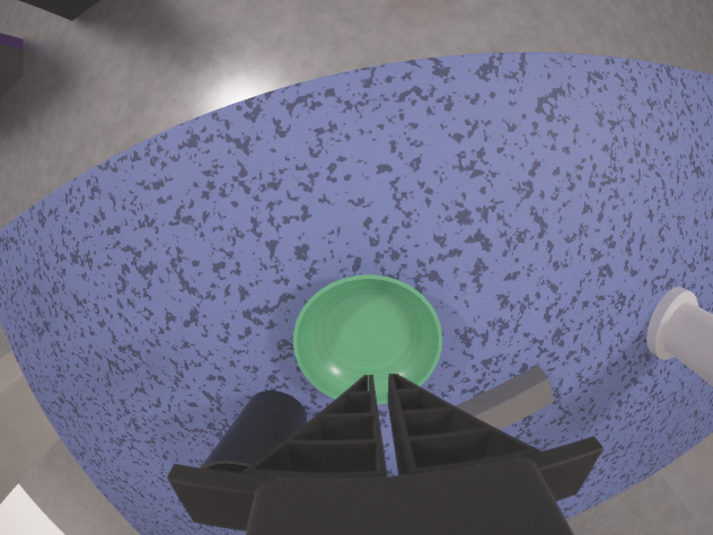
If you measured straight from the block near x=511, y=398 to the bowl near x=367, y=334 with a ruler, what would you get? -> 15.2 cm
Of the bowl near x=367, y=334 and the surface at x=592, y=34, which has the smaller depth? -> The bowl near x=367, y=334
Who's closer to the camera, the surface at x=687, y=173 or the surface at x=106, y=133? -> The surface at x=687, y=173
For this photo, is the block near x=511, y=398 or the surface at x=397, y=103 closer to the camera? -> The surface at x=397, y=103
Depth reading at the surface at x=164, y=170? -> 24.6 cm
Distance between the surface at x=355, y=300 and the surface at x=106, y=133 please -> 121.0 cm
